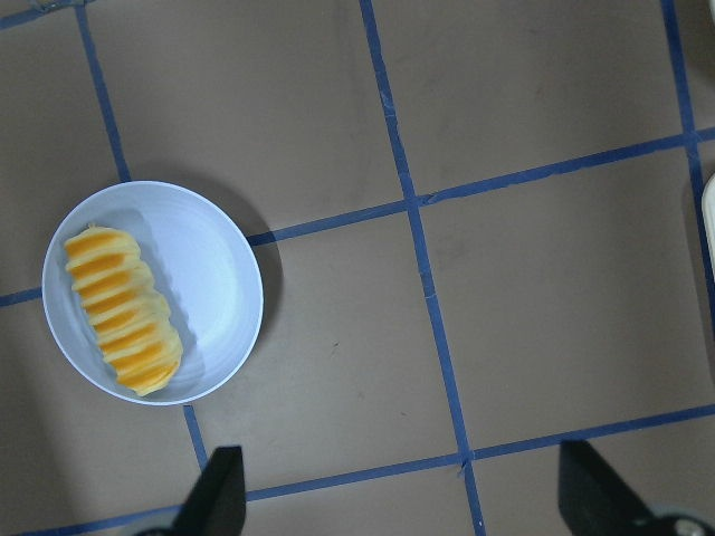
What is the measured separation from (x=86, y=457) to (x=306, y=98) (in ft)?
1.324

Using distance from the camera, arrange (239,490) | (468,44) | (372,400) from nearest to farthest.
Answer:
(239,490)
(468,44)
(372,400)

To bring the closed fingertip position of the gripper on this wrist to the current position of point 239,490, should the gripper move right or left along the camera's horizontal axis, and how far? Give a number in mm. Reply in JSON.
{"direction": "left", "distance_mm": 44}

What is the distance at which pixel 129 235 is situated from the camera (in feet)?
1.495

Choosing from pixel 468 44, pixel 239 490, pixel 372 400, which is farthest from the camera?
pixel 372 400

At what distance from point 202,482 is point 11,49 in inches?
19.58

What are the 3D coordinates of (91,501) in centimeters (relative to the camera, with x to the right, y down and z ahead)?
(-26.7, 23.3, 51.4)

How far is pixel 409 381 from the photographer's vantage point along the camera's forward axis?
1.560 ft

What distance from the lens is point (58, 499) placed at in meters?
0.516

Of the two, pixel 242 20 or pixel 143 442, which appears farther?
pixel 143 442

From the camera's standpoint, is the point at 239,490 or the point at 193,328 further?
the point at 193,328

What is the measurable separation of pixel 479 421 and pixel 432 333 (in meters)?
0.093

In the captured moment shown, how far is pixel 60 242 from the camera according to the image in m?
0.454

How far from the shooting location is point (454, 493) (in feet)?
1.598

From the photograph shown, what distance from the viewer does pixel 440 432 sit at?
48.0 cm

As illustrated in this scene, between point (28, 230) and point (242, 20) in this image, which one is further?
point (28, 230)

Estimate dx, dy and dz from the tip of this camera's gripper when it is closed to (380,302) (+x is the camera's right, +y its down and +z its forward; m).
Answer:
(0.007, -0.027, 0.308)

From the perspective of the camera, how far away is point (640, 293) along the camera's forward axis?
45.2cm

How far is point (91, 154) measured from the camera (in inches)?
18.41

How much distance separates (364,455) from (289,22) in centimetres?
39.2

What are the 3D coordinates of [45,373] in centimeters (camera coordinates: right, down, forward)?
(-30.3, 10.2, 49.9)

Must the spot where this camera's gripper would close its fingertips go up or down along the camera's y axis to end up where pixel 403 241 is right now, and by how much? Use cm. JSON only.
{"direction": "up", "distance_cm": 8.1}

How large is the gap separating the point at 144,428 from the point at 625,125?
0.513m

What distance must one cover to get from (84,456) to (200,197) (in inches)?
11.35

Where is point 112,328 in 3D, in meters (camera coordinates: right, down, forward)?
(-0.209, 0.051, 0.439)

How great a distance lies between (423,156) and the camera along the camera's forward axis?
0.448 meters

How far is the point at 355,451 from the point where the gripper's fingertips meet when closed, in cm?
34.8
